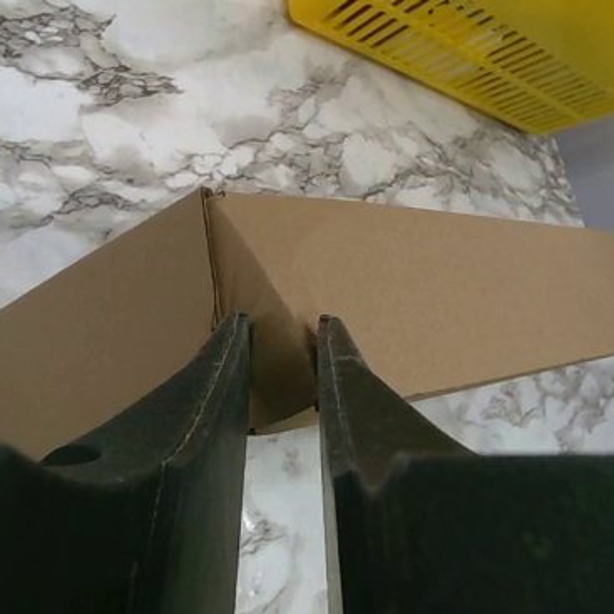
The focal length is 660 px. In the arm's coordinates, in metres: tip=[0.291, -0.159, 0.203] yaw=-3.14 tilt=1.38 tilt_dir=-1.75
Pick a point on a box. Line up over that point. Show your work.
Box: at (454, 300)
Spot straight below the gripper: (282, 332)
Offset right in the picture ≈ 0.072 m
Offset up in the picture ≈ 0.026 m
Picture right, in the arm's axes = (cos(yaw), sin(yaw)) = (cos(-3.14), sin(-3.14)) = (-1.000, -0.002)
Picture up, in the arm's axes = (-sin(yaw), cos(yaw)) = (0.002, -1.000)
Move = offset right × picture right + offset up × picture up = 0.072 × (-1.000, -0.002) + 0.026 × (0.002, -1.000) = (-0.072, -0.026) m
Goal = tip + move = (0.291, -0.159) + (-0.072, -0.026) = (0.219, -0.185) m
Distance to move = √((-0.072)² + (-0.026)²) = 0.077 m
Lined up already (within 0.02 m)? 0.077 ≥ 0.02, so no
